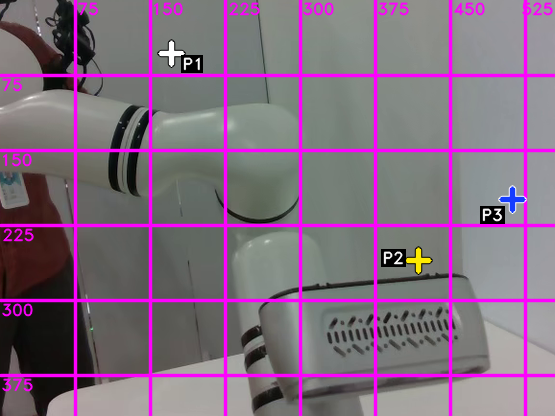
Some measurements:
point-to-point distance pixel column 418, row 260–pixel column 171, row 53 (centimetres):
116.5
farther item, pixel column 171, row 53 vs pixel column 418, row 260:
pixel column 171, row 53
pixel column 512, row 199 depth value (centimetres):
72.9
